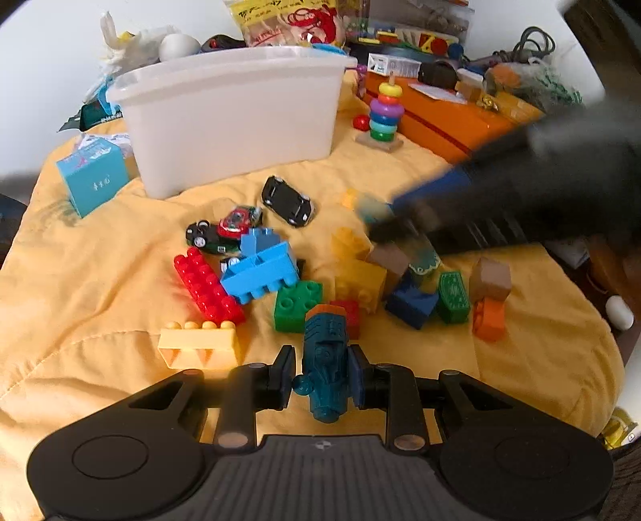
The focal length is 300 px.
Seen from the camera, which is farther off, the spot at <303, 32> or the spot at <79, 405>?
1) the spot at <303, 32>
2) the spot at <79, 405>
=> 1) the spot at <303, 32>
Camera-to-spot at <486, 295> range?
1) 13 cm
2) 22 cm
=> 2) 22 cm
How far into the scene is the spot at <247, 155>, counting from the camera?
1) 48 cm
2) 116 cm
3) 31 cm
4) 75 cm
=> 3) 31 cm
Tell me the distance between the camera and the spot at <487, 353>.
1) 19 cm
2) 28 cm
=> 1) 19 cm
